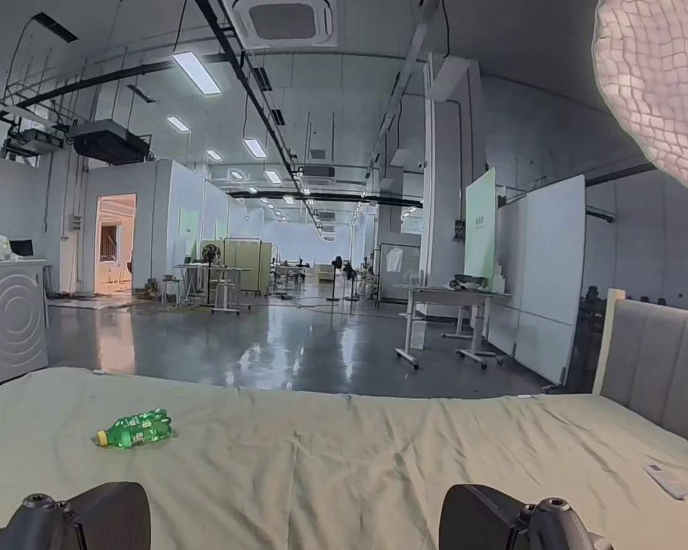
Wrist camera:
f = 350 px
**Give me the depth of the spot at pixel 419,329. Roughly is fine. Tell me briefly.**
3.8m, roughly.

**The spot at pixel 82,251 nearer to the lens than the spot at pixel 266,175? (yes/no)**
Yes.

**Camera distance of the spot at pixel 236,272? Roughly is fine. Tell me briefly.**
About 6.1m from the camera.

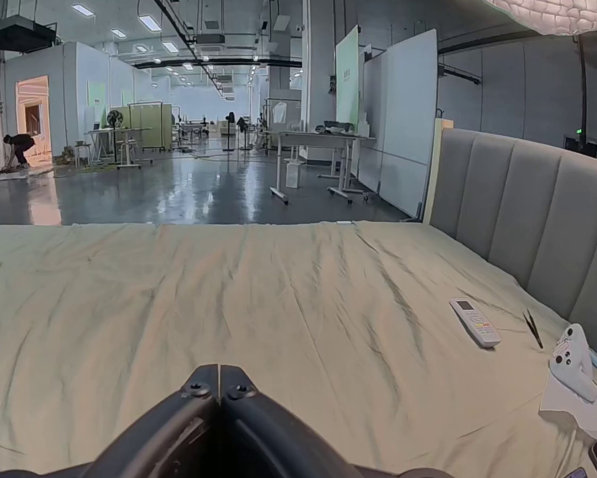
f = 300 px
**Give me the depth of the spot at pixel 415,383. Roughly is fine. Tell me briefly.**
0.4m, roughly.

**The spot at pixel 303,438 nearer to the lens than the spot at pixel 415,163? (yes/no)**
Yes.

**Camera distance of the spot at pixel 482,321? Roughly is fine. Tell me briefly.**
About 0.5m from the camera.

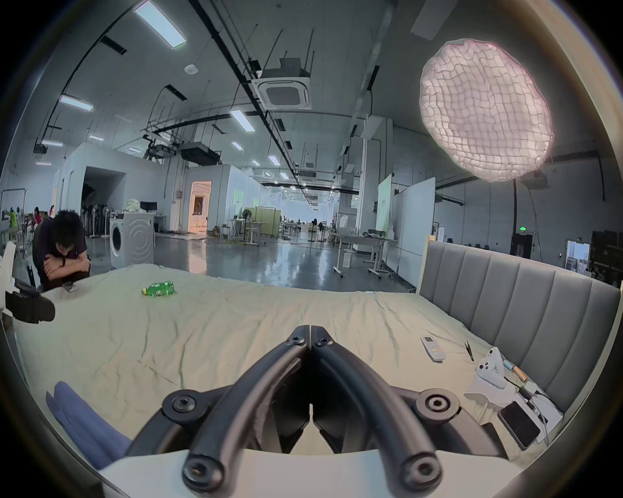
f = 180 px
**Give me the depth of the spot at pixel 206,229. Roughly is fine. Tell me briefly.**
6.6m, roughly.

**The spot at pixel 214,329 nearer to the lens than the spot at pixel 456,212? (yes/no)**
Yes.

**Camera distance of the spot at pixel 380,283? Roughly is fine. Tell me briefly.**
About 3.0m from the camera.

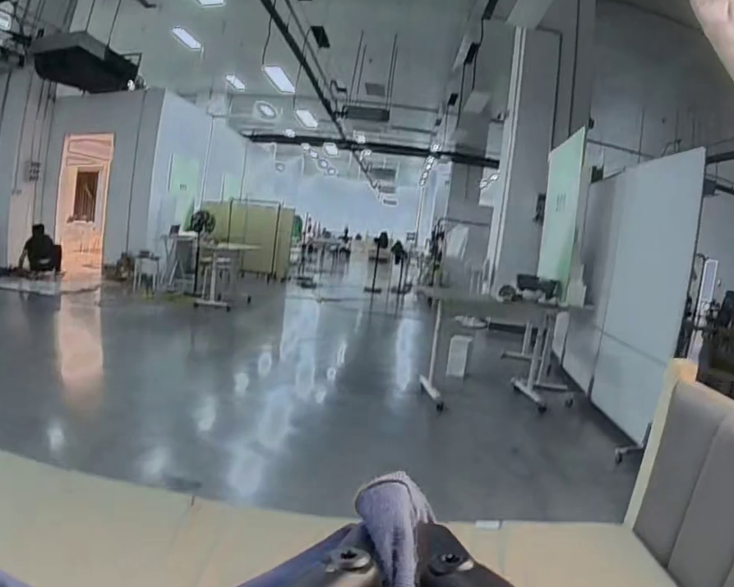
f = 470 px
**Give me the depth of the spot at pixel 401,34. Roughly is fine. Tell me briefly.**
6.8m, roughly.

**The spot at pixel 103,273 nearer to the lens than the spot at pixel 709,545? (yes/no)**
No.

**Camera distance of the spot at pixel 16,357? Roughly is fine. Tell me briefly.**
About 2.9m from the camera.

